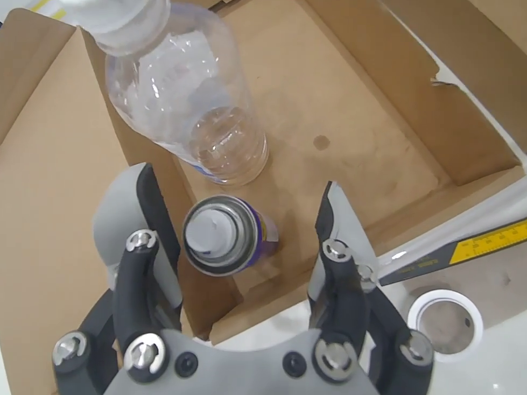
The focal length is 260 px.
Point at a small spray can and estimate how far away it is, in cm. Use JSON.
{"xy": [224, 238], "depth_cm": 12.3}
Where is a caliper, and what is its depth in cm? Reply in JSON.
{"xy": [508, 231], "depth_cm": 17.3}
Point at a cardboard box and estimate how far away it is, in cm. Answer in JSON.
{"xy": [331, 101], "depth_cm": 23.5}
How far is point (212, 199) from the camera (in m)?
0.135
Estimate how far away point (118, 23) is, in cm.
8.0
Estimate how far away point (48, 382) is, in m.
0.224
